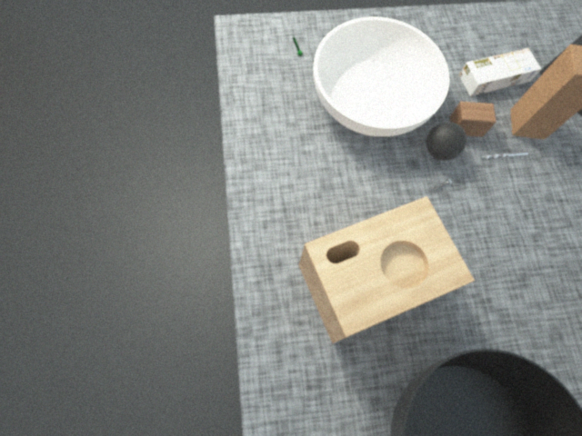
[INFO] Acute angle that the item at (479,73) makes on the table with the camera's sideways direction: 17 deg
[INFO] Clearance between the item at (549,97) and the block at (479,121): 3.6 centimetres
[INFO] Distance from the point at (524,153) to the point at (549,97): 7.4 centimetres
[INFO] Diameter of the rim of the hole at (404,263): 4.2 centimetres
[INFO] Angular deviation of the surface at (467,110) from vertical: 90 deg
